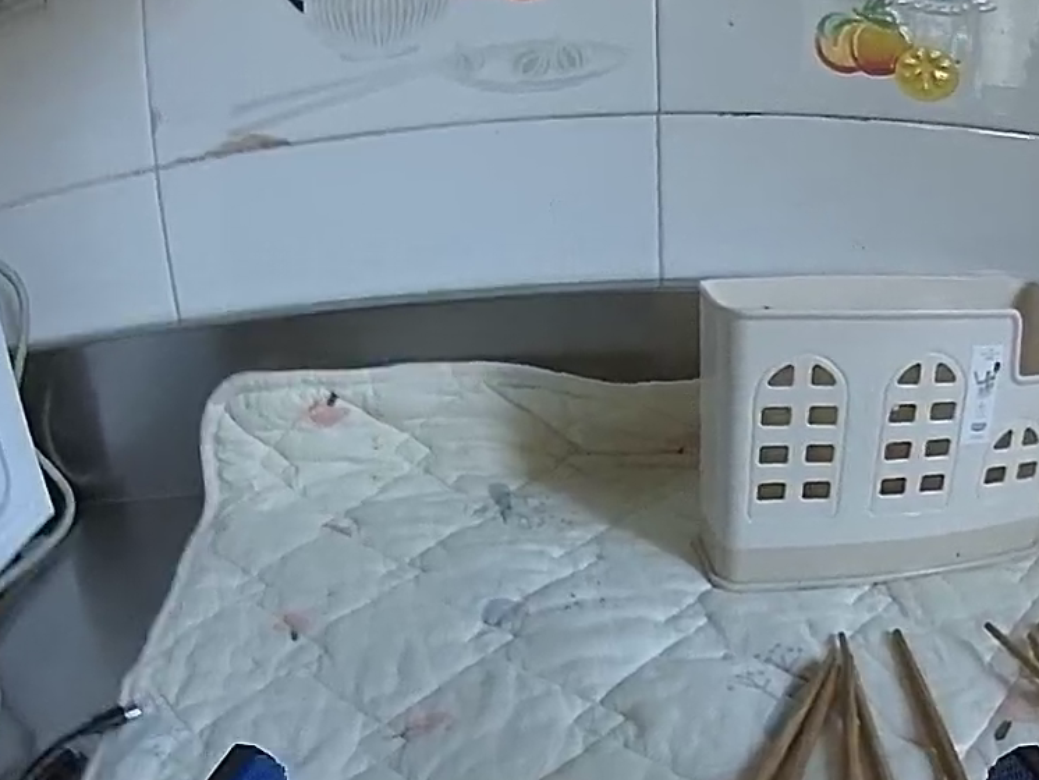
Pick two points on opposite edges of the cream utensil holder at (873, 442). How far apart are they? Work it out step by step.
Real span ≈ 15.7 cm
Edge pixels: (879, 277), (886, 577)
Span in pixels = √((886 - 879)² + (577 - 277)²) = 300 px
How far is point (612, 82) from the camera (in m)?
0.479
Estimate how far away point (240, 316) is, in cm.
51.7
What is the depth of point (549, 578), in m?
0.438
